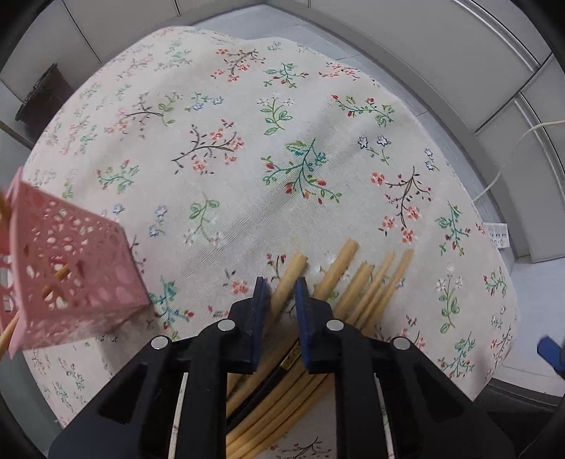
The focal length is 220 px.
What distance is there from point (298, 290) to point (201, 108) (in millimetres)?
162

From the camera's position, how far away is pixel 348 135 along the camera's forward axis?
0.14 metres

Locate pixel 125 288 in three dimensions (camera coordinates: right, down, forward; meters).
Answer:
(-0.098, 0.036, 0.106)

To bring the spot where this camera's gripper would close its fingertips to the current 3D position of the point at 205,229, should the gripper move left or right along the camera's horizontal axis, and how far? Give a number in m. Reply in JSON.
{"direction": "left", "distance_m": 0.049}

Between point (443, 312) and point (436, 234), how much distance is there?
0.06 m

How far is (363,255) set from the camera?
0.13 meters

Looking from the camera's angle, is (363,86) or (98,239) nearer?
(98,239)

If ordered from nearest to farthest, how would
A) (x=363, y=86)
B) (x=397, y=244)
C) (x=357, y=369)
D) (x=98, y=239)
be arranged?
1. (x=357, y=369)
2. (x=98, y=239)
3. (x=397, y=244)
4. (x=363, y=86)

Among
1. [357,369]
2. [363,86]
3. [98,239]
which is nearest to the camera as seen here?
[357,369]

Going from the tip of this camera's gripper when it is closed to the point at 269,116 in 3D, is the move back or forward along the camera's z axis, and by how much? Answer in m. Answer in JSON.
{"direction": "forward", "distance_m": 0.020}

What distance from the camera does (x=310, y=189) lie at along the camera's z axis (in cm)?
13.8

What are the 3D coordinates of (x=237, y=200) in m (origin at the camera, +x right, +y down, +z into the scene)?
(-0.029, -0.020, 0.136)

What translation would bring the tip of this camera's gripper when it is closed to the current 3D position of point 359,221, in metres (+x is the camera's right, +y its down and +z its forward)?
(0.050, -0.041, 0.004)

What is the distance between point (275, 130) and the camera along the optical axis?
14.5 centimetres

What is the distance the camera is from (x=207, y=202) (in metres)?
0.14

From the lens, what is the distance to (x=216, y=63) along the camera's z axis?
0.532ft

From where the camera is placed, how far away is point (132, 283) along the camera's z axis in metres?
0.12

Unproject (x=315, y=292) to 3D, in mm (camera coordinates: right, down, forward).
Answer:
(19, 36, 125)

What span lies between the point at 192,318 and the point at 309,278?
3.10 inches

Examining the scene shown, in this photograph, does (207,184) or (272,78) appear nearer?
(207,184)

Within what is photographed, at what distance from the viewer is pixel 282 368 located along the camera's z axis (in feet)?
0.37

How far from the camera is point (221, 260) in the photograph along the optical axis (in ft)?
0.42

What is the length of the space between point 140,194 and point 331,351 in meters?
0.16

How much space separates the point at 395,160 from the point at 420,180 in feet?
0.08

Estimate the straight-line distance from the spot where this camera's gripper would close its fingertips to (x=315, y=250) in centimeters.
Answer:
3.1

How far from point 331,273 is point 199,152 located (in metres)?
0.12

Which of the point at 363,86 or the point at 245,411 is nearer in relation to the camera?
the point at 245,411
